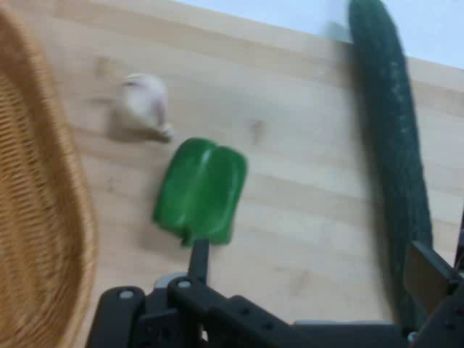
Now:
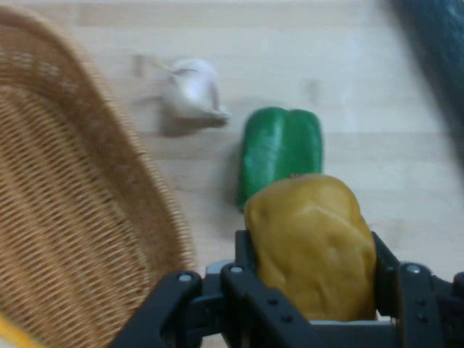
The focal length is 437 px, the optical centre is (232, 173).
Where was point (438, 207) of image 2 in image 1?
[342, 268]
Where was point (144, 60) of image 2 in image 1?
[107, 63]
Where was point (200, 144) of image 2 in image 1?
[140, 154]
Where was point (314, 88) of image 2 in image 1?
[259, 129]
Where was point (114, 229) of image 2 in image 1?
[38, 214]
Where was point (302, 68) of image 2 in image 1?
[254, 107]
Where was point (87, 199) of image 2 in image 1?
[23, 179]
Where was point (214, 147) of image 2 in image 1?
[152, 160]
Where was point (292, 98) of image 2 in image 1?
[237, 133]
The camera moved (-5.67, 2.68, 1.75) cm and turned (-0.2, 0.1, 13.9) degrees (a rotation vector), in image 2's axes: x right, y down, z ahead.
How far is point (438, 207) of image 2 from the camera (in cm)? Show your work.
Same point in image 1: (342, 268)
Lens distortion: small
Without the rotation = (342, 268) rotated by (0.2, -0.1, -13.9) degrees = (361, 237)
Shift in x = 361 - 438 = -77 px
Pixels from centre = 361 - 232 = 129 px
Depth = (focal length × move right - pixels from centre × move ahead) / shift = (437 × (-5.67) - 129 × 1.75) / (-77) = (-2477.79 - 225.75) / (-77) = -2703.54 / (-77) = 35.1 cm
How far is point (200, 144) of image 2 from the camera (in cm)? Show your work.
Same point in image 1: (140, 154)
Lens distortion: small
Without the rotation = (140, 154) rotated by (0.2, -0.1, -13.9) degrees = (137, 175)
Shift in x = 137 - 200 = -63 px
Pixels from centre = 137 - 232 = -95 px
Depth = (focal length × move right - pixels from centre × move ahead) / shift = (437 × (-5.67) - (-95) × 1.75) / (-63) = (-2477.79 - (-166.25)) / (-63) = -2311.54 / (-63) = 36.7 cm
